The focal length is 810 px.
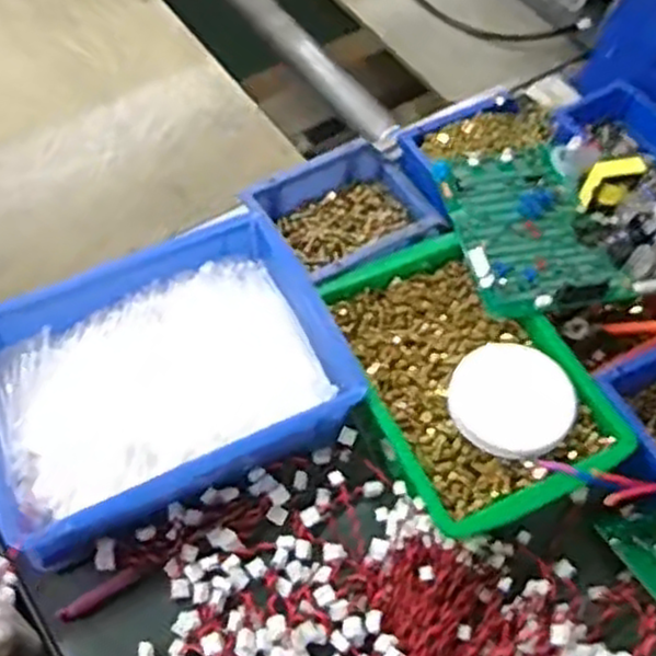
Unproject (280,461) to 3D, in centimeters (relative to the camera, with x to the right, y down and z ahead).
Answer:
(-4.0, 11.3, 67.9)

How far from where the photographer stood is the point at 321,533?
65.7 centimetres

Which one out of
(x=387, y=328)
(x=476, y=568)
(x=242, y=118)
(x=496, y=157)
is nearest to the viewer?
(x=476, y=568)

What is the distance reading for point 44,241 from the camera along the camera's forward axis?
2.622 feet

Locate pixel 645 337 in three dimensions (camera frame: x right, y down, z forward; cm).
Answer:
(28.0, 0.9, 73.4)

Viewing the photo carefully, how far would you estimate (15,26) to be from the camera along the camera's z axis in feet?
3.13

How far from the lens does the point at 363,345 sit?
701 mm

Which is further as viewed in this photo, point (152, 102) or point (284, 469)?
point (152, 102)

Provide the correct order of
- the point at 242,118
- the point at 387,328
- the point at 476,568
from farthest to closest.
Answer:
the point at 242,118 > the point at 387,328 > the point at 476,568

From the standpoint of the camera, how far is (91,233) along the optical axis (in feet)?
2.67

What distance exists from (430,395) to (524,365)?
8.0 centimetres

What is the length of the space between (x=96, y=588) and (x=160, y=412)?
5.67 inches

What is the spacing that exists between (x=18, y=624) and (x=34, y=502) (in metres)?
0.20

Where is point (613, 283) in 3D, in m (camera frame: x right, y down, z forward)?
(0.246, -0.038, 0.717)

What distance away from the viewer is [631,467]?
0.65m

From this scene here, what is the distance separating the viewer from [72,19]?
3.215 feet

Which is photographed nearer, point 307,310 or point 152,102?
point 307,310

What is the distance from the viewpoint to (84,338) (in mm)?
681

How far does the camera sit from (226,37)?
1749 millimetres

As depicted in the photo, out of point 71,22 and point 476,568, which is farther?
point 71,22

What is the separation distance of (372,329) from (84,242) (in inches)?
12.34

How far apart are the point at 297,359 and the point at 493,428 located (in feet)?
0.55

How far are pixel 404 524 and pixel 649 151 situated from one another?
0.50 meters
